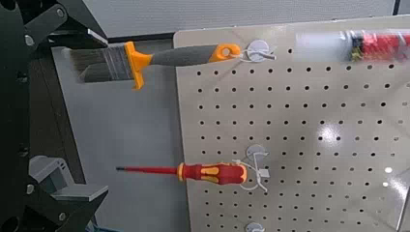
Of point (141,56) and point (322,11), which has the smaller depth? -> Point (141,56)
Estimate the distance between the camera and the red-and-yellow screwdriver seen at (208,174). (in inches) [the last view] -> 12 inches
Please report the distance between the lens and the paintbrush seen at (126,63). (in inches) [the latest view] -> 11 inches
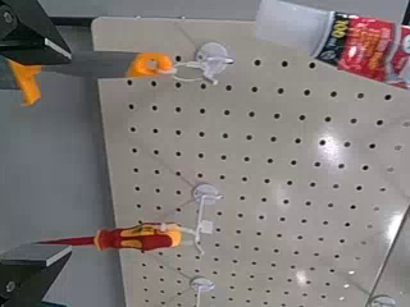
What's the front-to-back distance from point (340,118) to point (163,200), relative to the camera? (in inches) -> 3 inches
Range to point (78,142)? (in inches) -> 16 inches
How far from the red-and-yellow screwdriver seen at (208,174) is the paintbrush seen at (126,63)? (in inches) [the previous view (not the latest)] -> 8 inches
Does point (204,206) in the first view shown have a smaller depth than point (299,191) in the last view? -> No
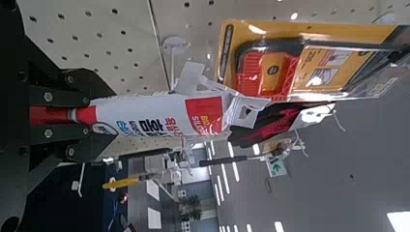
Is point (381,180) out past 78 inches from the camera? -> No
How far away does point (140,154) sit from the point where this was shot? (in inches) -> 16 inches
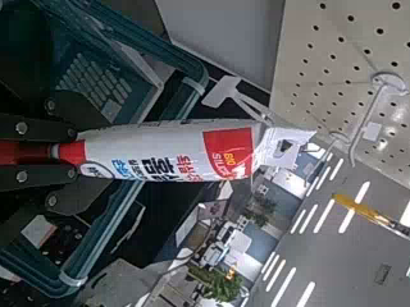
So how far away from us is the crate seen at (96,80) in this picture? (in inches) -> 16 inches
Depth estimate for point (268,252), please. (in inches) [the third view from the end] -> 16 inches
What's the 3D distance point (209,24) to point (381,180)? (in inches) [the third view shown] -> 68 inches
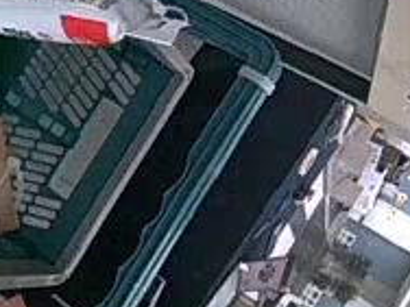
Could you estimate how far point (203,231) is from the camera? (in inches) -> 61 inches
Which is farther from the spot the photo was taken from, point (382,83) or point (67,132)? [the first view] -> Point (67,132)
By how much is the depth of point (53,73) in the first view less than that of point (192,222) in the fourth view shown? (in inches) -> 54 inches
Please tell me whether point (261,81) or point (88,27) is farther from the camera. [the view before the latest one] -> Point (261,81)
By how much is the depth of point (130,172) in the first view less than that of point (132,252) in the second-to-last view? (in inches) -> 40 inches
